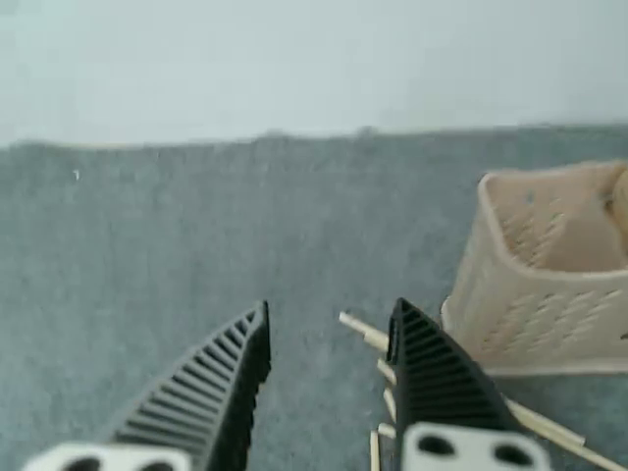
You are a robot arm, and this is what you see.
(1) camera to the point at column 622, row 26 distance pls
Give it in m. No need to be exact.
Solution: Approx. 0.45 m
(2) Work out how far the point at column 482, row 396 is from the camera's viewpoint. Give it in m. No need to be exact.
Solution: Approx. 0.09 m
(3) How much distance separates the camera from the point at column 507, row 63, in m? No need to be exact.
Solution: Approx. 0.48 m
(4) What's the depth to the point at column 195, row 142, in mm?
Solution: Approx. 519 mm
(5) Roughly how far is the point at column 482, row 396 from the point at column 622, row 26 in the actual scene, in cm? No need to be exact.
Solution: Approx. 52 cm
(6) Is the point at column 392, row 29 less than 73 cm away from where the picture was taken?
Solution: Yep
